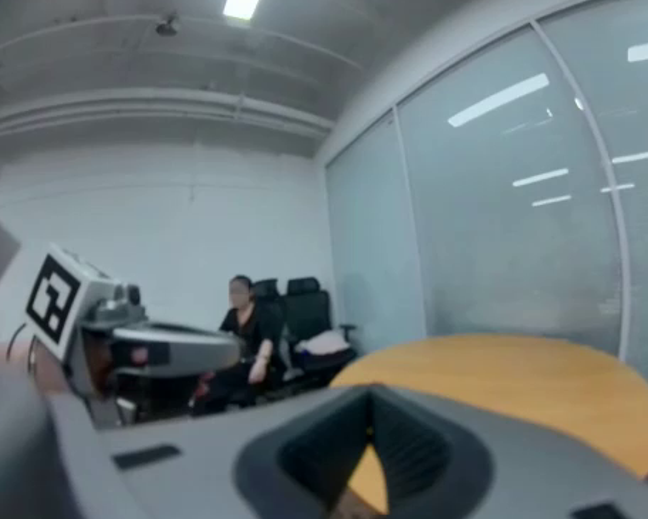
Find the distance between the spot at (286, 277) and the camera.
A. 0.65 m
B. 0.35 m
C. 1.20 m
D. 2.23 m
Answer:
D. 2.23 m
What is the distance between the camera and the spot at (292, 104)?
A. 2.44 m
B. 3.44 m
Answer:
A. 2.44 m
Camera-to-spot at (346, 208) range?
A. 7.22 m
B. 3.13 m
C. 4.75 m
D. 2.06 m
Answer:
D. 2.06 m
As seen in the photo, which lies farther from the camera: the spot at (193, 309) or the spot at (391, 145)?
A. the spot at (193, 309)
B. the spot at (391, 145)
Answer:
A. the spot at (193, 309)
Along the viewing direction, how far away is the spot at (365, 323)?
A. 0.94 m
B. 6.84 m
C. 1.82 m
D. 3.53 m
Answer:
C. 1.82 m
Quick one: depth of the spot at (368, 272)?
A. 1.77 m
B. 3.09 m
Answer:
A. 1.77 m
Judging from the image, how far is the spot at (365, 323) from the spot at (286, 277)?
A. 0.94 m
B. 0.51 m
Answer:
A. 0.94 m
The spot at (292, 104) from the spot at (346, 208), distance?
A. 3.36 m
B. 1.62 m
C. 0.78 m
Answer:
B. 1.62 m
